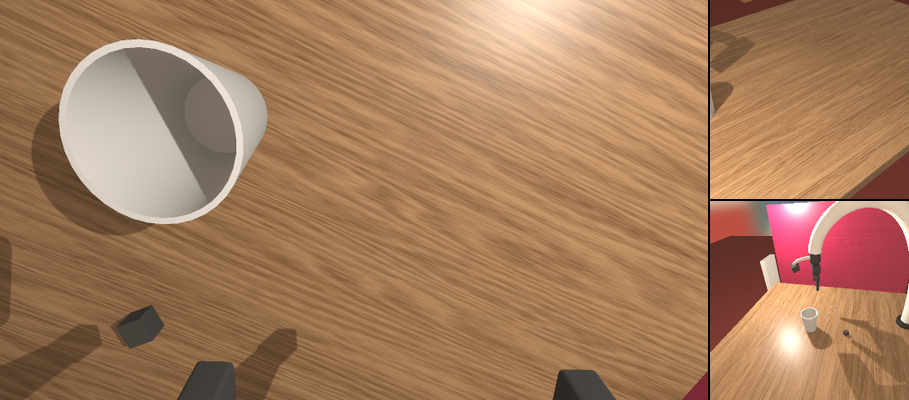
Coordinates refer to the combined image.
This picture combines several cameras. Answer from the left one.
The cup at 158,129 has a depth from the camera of 245 mm.
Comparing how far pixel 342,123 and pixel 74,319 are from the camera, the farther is pixel 74,319.
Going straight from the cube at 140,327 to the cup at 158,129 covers 150 mm.
